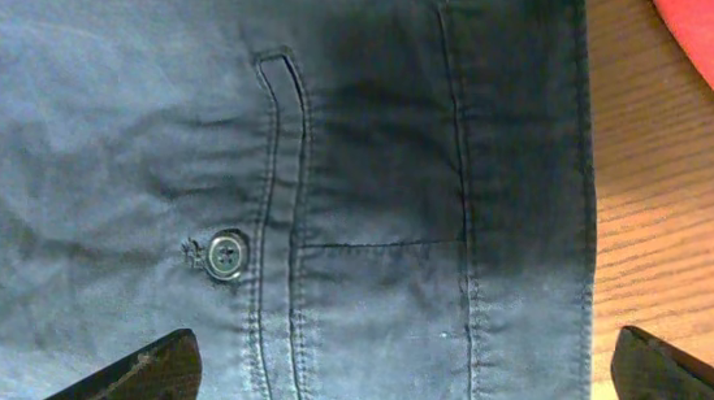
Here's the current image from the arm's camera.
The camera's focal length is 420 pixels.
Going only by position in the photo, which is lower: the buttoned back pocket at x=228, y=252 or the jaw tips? The jaw tips are lower in the photo.
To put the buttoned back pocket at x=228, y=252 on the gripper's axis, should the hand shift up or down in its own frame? Go down.
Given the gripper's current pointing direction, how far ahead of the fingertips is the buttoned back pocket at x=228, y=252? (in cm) Estimated 8.6 cm.
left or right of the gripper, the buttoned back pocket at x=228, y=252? The answer is left.
